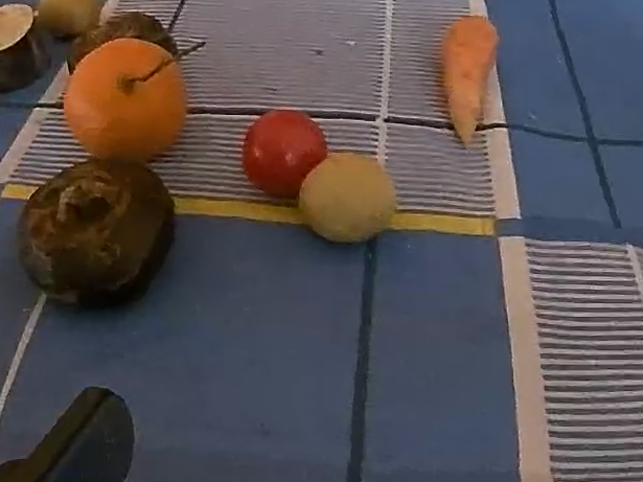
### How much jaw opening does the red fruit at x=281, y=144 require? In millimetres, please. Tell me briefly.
It measures about 23 millimetres.

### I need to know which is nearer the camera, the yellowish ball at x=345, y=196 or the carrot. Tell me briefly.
The yellowish ball, I think.

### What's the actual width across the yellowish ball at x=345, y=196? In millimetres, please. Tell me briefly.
27 millimetres or so.

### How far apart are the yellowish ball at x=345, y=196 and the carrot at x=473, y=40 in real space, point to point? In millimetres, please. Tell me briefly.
Looks like 96 millimetres.

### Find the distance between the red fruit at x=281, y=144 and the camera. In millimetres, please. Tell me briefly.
About 185 millimetres.

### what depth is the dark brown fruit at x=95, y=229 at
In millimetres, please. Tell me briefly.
Close to 154 millimetres.

